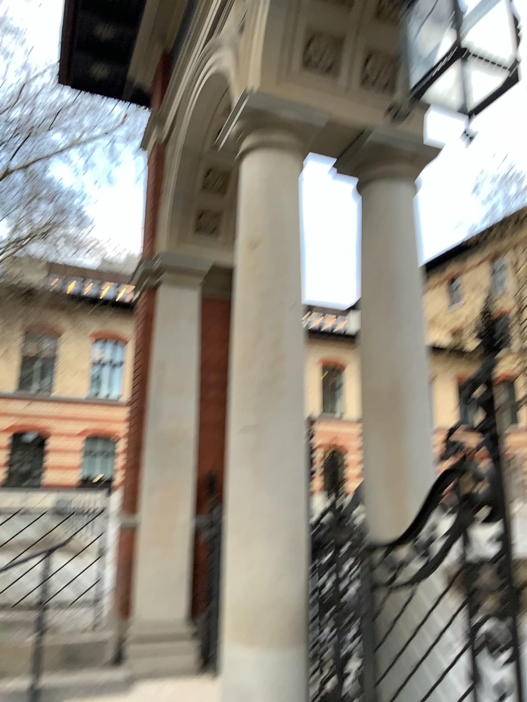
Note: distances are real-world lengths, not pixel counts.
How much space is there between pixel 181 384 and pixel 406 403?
2316 millimetres

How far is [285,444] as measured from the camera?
2.65 m

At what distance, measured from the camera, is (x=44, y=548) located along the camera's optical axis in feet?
13.7

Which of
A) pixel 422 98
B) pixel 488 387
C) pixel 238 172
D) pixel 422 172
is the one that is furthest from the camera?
pixel 422 172

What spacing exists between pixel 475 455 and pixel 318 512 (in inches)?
40.6

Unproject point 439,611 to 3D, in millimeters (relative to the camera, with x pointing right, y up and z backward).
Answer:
(767, -1164, -2531)

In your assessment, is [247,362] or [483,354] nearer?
[483,354]

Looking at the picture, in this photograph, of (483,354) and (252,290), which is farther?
(252,290)

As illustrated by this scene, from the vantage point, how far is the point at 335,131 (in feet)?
10.6

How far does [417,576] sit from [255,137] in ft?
7.36

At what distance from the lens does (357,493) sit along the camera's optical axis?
2.86m

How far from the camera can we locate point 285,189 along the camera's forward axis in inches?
117

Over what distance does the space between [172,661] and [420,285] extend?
10.5ft

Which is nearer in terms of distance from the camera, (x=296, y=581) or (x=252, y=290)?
(x=296, y=581)

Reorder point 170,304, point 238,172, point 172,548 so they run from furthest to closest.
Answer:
point 170,304 → point 172,548 → point 238,172

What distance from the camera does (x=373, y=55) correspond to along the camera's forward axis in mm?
3326

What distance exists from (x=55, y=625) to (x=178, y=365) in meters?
2.09

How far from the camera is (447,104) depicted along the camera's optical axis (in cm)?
243

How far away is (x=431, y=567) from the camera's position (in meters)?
2.23

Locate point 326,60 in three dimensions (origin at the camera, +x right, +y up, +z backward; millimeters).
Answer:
(359, 1582, -3254)

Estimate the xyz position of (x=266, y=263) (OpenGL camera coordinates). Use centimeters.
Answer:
(2, 40, -287)

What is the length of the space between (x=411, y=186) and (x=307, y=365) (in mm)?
1275

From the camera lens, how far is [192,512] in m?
4.57
